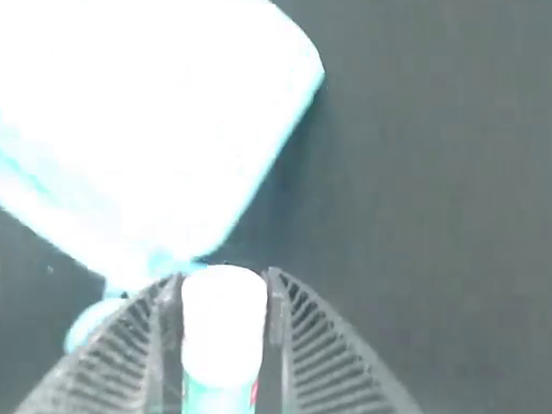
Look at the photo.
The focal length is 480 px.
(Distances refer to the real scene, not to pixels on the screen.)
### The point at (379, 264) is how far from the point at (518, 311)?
I get 91 mm.

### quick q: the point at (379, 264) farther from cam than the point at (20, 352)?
yes

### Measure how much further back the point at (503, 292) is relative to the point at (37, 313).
The point at (503, 292) is farther by 52 mm.

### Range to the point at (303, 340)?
About 105 mm.

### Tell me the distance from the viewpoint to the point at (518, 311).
It's 305 mm away.

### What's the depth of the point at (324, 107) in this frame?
I'd say 314 mm.

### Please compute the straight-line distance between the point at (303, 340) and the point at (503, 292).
I get 243 mm.

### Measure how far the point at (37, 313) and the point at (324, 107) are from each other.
I get 208 mm.

